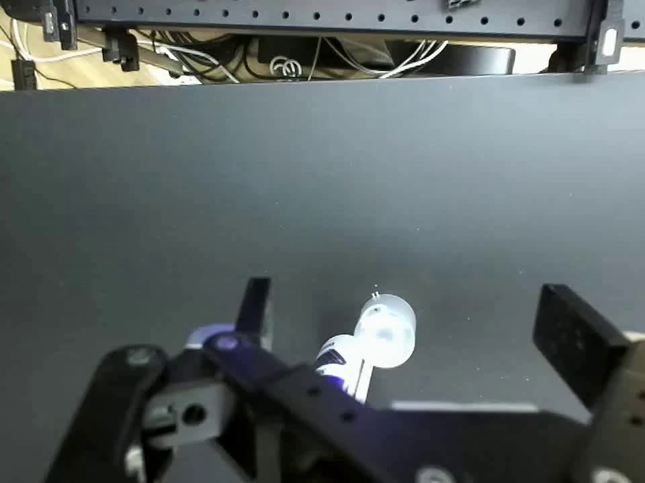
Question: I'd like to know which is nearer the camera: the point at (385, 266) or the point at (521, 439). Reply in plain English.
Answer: The nearer to the camera, of the point at (385, 266) and the point at (521, 439), is the point at (521, 439).

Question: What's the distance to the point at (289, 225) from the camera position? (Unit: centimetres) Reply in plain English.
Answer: The point at (289, 225) sits 53.1 cm from the camera.

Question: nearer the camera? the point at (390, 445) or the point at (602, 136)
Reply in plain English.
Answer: In this photo, of the point at (390, 445) and the point at (602, 136), the one closer to the camera is the point at (390, 445).

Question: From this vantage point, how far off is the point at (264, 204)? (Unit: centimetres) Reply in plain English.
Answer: The estimated depth of the point at (264, 204) from the camera is 53.2 cm.

